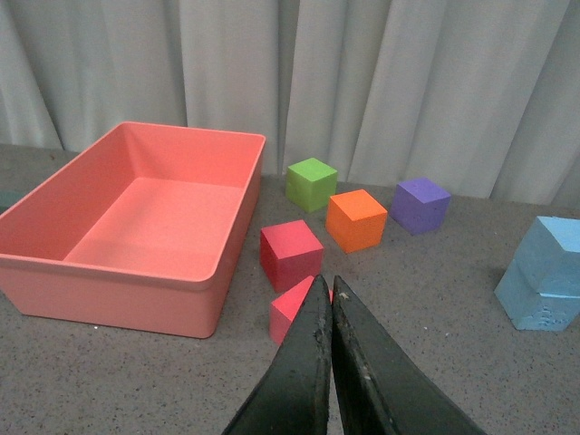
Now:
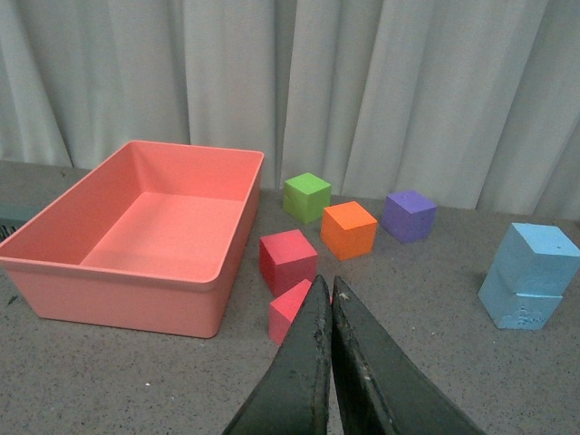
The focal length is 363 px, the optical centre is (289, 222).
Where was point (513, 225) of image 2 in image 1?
[538, 218]
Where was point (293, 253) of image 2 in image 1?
[296, 246]
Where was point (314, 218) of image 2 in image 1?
[319, 207]
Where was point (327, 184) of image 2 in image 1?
[333, 170]
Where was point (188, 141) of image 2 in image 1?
[185, 122]
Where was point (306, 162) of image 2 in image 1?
[311, 146]
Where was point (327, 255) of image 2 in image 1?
[333, 246]
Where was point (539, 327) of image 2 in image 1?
[561, 329]
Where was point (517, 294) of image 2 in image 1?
[540, 293]
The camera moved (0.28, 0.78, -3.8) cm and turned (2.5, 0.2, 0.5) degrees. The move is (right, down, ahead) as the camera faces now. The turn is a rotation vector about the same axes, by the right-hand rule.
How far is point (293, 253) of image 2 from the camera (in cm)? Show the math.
Same point in image 1: (296, 246)
Lens distortion: small
Without the rotation = (296, 246) rotated by (-2.5, -0.2, -0.5) degrees = (295, 262)
Shift in y = 262 − 253 = 9 px, too small to triangulate
Estimated depth ≈ 46.6 cm
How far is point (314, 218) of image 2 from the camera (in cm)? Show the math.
Same point in image 1: (319, 207)
Lens distortion: small
Without the rotation = (319, 207) rotated by (-2.5, -0.2, -0.5) degrees = (318, 223)
Shift in y = 223 − 218 = 5 px, too small to triangulate
Estimated depth ≈ 64.0 cm
